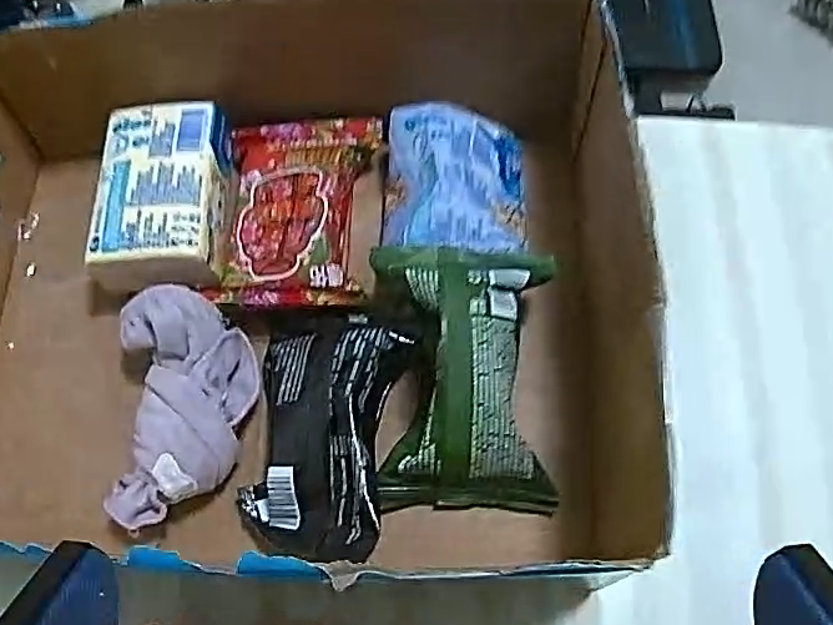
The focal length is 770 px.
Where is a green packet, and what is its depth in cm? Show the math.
Position in the image: (463, 453)
Edges: (463, 250), (466, 507)
Size in the image = √((466 − 463)² + (507 − 250)²) = 257 px
True size ≈ 10.8 cm
Distance = focal length × true size / size in the image = 770 × 10.8 / 257 = 32.4 cm
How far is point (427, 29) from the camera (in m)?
0.340
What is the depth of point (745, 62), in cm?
131.0
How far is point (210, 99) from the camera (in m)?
0.380
